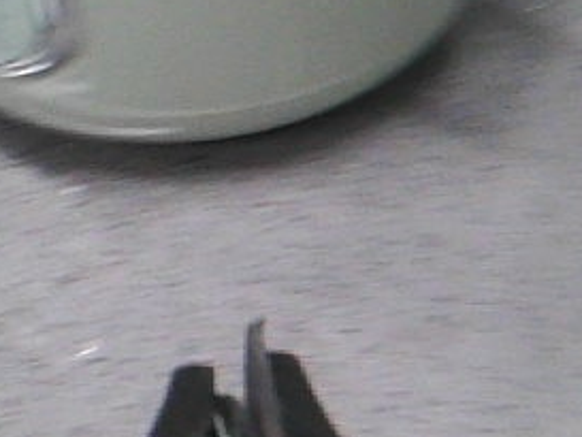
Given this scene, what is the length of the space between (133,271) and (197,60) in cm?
7.3

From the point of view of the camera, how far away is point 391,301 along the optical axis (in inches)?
13.51

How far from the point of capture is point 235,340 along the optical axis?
0.330m

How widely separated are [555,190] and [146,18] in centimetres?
16.1

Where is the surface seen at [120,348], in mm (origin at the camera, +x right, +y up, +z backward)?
(-53, -40, -326)

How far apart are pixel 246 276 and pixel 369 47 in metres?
0.086

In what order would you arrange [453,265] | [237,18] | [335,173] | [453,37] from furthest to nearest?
1. [453,37]
2. [335,173]
3. [453,265]
4. [237,18]

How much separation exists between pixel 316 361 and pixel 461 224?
7.6 centimetres

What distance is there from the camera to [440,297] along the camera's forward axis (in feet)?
1.134

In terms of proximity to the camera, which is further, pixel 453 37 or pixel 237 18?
pixel 453 37

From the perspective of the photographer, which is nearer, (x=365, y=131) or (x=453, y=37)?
(x=365, y=131)

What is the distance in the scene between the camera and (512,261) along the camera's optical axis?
35.7cm

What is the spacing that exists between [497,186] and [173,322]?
12.7 centimetres

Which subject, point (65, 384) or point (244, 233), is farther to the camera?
point (244, 233)

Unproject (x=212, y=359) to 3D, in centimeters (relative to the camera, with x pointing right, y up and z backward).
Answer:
(-2.4, -4.3, -32.5)

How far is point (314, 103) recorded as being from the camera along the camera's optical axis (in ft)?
1.164

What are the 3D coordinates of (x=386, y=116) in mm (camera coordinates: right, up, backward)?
(36, 39, -396)

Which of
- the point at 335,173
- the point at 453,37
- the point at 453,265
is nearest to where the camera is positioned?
the point at 453,265

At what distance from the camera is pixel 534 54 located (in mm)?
423

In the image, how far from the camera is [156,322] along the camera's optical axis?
0.332 metres

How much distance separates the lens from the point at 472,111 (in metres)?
0.400

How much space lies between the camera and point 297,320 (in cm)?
33.6

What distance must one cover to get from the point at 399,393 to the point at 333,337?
0.027 metres
